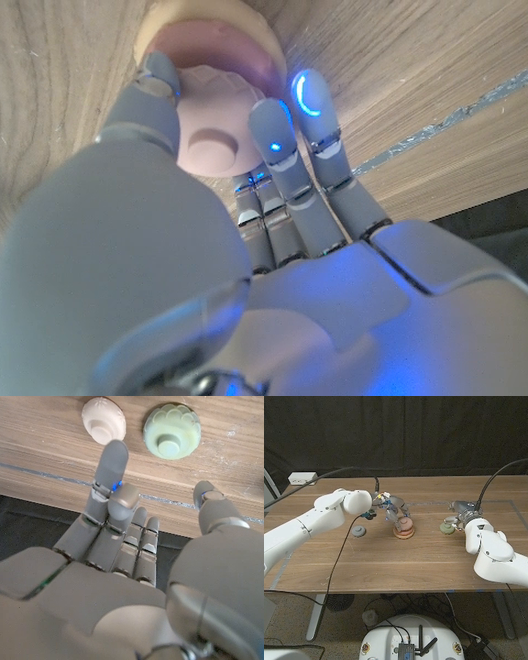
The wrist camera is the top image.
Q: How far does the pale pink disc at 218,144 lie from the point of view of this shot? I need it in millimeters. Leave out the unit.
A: 131
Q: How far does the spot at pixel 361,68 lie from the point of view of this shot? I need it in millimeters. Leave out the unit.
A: 171
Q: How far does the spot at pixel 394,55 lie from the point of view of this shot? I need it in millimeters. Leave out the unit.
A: 163
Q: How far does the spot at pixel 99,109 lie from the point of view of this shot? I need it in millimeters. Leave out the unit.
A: 201
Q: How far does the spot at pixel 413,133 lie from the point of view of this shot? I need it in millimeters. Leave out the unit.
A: 229
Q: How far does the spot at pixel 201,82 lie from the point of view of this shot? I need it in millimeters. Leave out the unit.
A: 121
